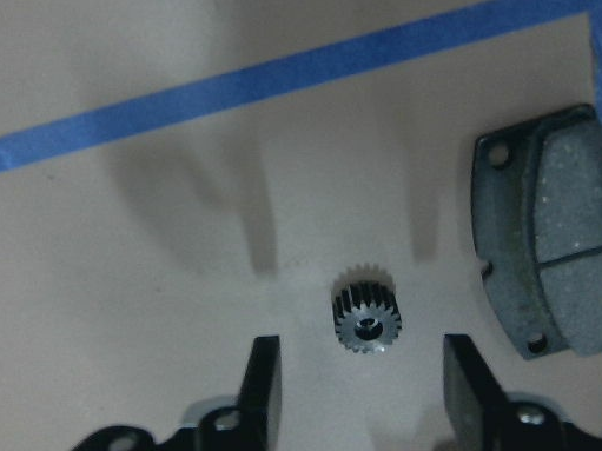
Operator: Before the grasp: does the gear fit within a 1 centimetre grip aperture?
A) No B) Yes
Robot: A
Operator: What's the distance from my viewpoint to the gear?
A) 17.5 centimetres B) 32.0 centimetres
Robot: A
